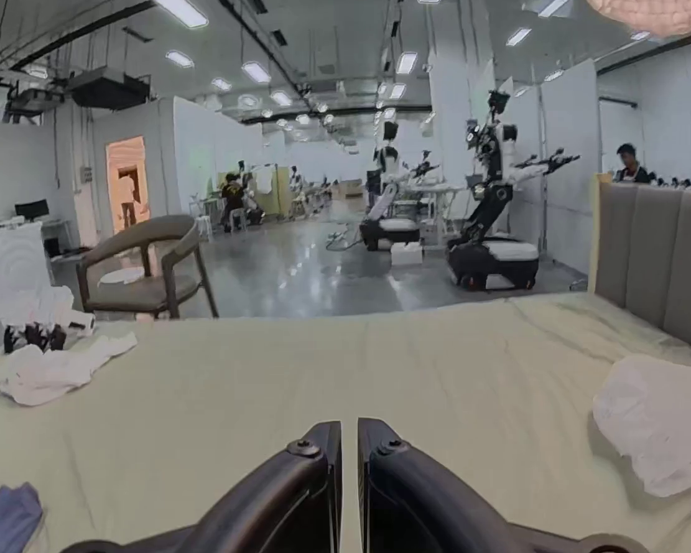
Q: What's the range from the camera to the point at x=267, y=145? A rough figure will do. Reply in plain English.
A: About 7.3 meters.
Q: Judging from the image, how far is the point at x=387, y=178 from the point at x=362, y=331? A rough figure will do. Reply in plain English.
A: Just about 3.3 meters.
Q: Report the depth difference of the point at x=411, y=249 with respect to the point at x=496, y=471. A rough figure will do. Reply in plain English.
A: Around 3.0 meters deeper.
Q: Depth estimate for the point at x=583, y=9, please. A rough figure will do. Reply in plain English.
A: 4.9 meters or so.
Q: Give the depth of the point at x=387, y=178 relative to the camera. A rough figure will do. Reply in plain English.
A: Depth: 3.9 meters.
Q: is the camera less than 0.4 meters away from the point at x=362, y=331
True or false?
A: false
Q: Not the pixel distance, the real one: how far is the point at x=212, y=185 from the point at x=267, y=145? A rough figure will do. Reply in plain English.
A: approx 1.5 meters
